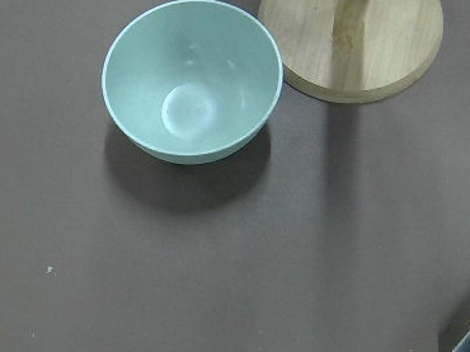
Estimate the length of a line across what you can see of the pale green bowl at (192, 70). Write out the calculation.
Real size: about 13.0 cm
Opposite edges: (132, 139), (253, 18)
Size in the image = sqrt((253 - 132)^2 + (139 - 18)^2) = 171 px
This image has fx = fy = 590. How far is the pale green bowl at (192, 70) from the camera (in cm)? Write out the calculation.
Distance = focal length * real size / size in the image = 590 * 13.0 / 171 = 44.9 cm
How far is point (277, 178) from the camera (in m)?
0.47
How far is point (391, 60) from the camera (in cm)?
47.3
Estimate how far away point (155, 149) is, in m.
0.43
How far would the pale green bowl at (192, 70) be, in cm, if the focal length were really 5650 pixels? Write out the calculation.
Distance = focal length * real size / size in the image = 5650 * 13.0 / 171 = 429.5 cm
